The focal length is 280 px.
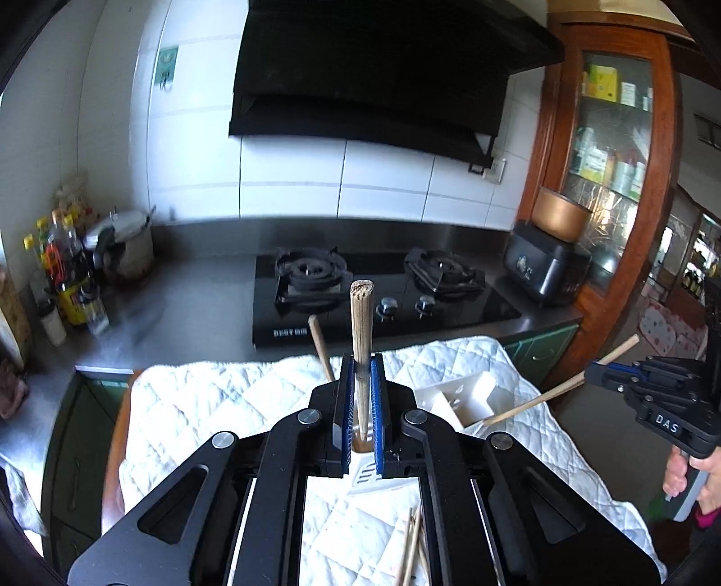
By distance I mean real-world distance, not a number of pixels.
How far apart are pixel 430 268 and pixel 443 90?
1.917 ft

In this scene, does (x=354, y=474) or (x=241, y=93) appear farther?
(x=241, y=93)

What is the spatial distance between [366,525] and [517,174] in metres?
1.312

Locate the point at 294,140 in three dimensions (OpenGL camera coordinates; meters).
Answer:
(-0.212, 0.460, -0.741)

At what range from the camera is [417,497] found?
28.6 cm

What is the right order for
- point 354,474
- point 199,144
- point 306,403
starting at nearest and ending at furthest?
point 354,474, point 306,403, point 199,144

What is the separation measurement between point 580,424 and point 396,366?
1520mm

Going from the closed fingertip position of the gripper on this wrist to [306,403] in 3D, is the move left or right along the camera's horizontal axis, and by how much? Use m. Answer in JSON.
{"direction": "left", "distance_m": 0.088}

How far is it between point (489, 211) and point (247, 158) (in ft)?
3.196

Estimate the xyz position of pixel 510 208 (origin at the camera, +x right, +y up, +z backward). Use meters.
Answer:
(0.677, 0.381, -1.114)

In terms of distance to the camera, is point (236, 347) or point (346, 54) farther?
point (346, 54)

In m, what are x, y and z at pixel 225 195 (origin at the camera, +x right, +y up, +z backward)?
(-0.434, 0.303, -0.765)

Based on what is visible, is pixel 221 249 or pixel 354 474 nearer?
pixel 354 474

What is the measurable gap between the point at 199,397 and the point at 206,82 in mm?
832

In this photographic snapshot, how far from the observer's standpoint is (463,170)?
0.953 m

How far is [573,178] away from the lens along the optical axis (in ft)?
2.815

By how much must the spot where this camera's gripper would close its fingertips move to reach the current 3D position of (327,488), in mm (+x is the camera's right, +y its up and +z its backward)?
(-45, -215, -155)

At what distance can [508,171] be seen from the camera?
1.006 metres

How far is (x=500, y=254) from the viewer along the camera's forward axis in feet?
3.900

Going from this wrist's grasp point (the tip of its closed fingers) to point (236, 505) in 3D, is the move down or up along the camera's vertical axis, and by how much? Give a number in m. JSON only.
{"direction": "down", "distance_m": 0.017}

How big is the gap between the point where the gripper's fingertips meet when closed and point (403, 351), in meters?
0.421

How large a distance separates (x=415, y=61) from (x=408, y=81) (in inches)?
2.87

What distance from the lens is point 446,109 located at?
2.382 ft

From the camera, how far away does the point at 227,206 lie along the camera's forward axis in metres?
0.785

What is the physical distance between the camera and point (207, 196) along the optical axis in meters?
0.745

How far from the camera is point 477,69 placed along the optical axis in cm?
64.7

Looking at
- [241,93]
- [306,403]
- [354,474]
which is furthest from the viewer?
[241,93]
